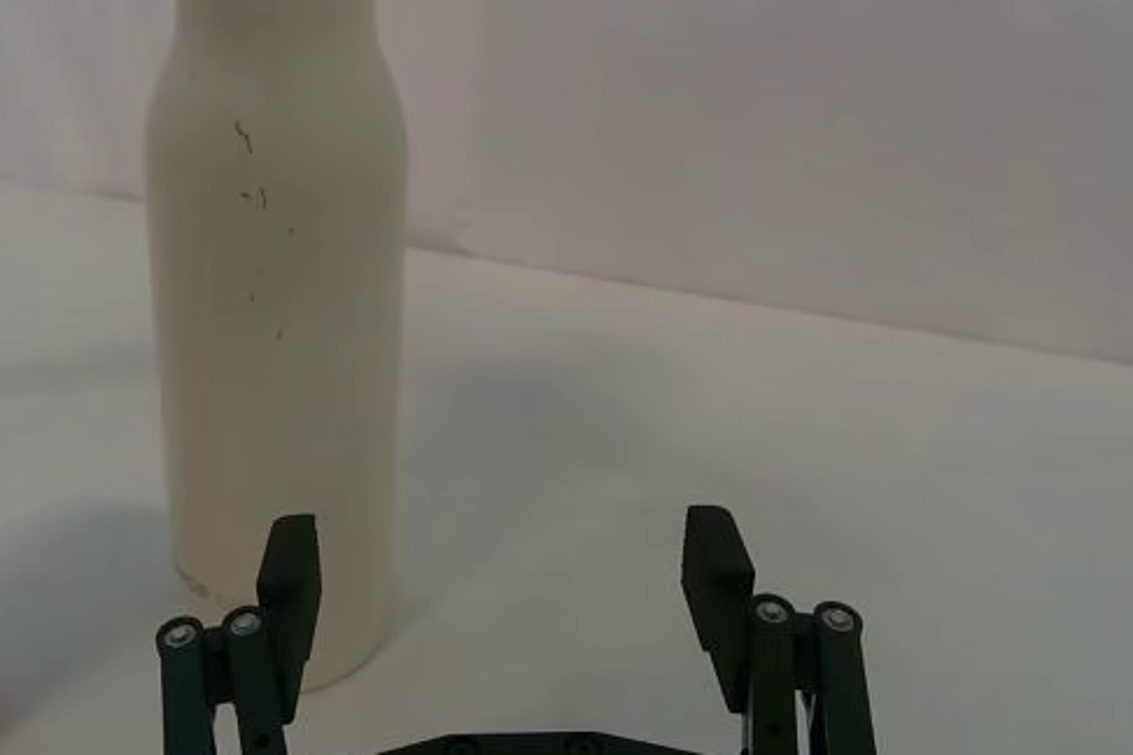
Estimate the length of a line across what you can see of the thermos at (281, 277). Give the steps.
Real span ≈ 6.3 cm
Endpoints: (152, 277), (402, 277)
Span in pixels = 402 - 152 = 250 px
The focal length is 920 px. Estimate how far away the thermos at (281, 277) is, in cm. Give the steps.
Depth = focal length × real span / span in pixels = 920 × 6.3 / 250 = 23.2 cm
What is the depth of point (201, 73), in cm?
20.9
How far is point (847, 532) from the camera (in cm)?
35.0
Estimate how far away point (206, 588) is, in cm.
26.3
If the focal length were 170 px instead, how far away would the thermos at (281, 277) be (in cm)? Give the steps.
Depth = focal length × real span / span in pixels = 170 × 6.3 / 250 = 4.3 cm
